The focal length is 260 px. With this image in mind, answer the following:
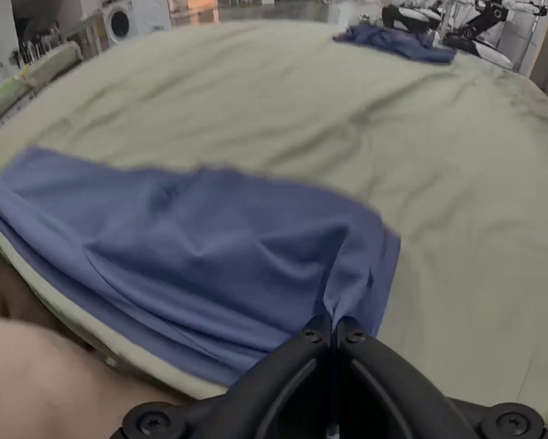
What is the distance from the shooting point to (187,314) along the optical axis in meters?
0.149

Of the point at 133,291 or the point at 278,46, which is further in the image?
the point at 278,46

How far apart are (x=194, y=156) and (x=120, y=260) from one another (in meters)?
0.159

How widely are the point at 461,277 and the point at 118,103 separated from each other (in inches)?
23.64

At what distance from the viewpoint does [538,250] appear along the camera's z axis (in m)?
0.168

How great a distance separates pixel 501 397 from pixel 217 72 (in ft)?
2.050

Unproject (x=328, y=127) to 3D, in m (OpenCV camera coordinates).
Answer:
(0.066, -0.117, 0.308)

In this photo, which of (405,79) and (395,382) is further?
(405,79)

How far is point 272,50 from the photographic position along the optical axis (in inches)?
21.55

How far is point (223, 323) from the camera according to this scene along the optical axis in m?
0.145

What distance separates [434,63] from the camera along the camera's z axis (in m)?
0.519

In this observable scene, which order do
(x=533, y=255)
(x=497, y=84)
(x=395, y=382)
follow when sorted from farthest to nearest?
(x=497, y=84) → (x=533, y=255) → (x=395, y=382)

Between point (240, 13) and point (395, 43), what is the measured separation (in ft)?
16.937

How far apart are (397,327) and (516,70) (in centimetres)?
384.1

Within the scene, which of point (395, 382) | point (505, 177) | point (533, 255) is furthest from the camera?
point (505, 177)

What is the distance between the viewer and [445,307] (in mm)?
158

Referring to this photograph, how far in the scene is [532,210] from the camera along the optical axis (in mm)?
200

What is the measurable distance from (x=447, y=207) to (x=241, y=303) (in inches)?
8.46

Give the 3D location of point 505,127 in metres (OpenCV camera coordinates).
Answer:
(0.418, -0.176, 0.315)

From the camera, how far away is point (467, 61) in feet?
1.901

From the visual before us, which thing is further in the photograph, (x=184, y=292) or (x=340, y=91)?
(x=340, y=91)

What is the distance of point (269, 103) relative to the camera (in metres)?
0.359

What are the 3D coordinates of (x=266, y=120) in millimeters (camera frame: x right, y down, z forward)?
(-14, -131, 328)
